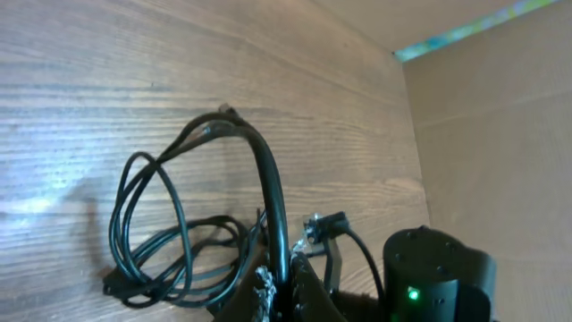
Checking: how far is point (x=136, y=248) from my camera right now, in mm? Format: JSON -> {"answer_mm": 279}
Is point (x=525, y=37) more than 340 mm from where the picture was taken? Format: JSON -> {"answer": true}
Relative to the camera, is point (x=54, y=269) nearer than point (x=167, y=101)? Format: JSON -> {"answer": true}
